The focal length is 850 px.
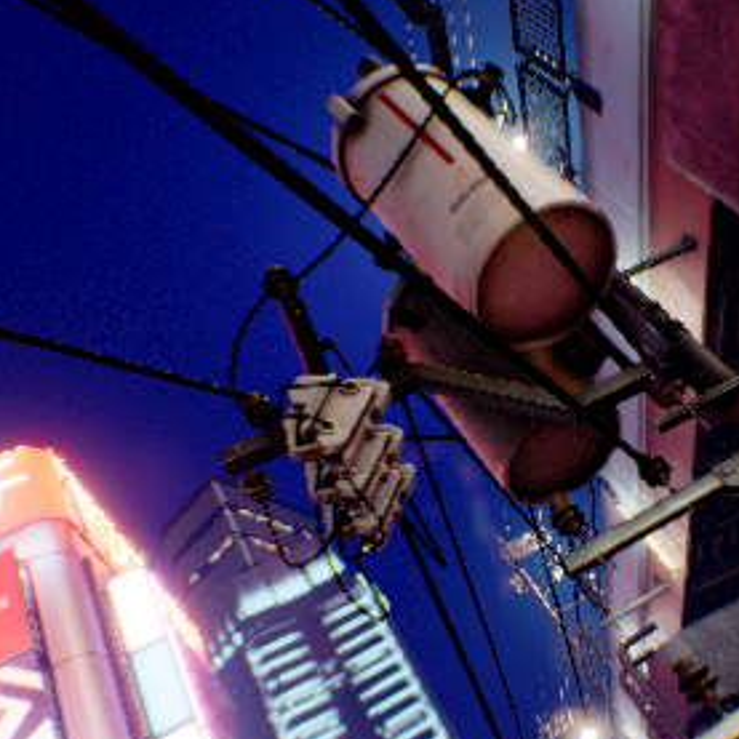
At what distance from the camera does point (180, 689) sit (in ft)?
93.4

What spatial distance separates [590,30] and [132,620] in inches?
1056

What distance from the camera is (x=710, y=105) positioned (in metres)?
6.72

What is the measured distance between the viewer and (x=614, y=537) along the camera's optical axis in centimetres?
350

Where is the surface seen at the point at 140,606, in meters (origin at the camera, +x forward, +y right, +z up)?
(31.28, -7.51, -8.32)

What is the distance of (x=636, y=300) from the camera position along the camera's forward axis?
4.46m

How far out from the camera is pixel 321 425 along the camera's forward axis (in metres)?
3.88

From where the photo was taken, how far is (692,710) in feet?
44.8

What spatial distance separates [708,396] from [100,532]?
35.4 m

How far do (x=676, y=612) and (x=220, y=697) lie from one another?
31.1 metres

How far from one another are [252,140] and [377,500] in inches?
108

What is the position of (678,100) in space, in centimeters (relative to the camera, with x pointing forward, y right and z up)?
(711, 268, 230)

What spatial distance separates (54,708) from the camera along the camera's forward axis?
89.2ft

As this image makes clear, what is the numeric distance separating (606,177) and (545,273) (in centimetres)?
713

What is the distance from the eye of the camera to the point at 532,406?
4.18 metres

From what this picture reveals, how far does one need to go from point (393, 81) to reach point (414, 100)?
26 centimetres

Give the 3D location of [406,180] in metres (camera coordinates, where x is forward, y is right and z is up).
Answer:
(4.28, 0.23, 0.90)

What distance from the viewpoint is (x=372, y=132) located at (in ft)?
15.2
